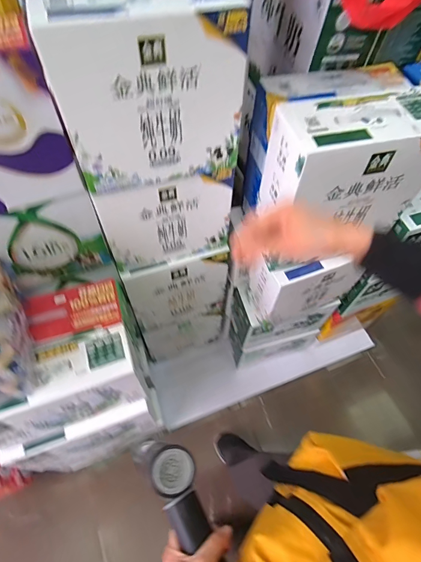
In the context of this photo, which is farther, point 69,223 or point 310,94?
point 69,223

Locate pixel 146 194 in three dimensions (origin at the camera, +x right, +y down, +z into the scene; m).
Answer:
(-0.115, -0.156, 0.617)

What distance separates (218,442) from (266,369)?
1.091ft

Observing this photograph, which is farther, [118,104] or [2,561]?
[2,561]

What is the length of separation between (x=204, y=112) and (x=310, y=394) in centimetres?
119.6

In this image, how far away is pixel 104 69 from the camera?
42.9 centimetres

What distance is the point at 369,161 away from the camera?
1.678 feet

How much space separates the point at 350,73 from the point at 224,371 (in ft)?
3.464

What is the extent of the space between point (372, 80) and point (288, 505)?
67.2 centimetres

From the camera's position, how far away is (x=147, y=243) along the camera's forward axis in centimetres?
73.2

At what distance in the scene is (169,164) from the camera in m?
0.571

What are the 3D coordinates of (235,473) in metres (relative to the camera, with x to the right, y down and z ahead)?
(0.080, 0.597, 1.057)

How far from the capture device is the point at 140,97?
1.542 ft

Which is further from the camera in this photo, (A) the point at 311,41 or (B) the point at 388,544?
(A) the point at 311,41

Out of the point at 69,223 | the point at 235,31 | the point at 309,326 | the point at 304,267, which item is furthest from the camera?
the point at 309,326

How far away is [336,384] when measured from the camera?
1.376 meters

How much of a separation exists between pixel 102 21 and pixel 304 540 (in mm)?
609

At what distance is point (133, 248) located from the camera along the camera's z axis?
72.9 centimetres

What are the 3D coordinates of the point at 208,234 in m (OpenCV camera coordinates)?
(-0.004, -0.104, 0.765)

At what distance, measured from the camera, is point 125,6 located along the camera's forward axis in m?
0.402

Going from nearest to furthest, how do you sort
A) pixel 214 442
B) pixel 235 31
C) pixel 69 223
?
pixel 235 31, pixel 69 223, pixel 214 442

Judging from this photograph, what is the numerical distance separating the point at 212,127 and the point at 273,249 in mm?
254

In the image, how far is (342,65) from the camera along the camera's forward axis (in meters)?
0.604
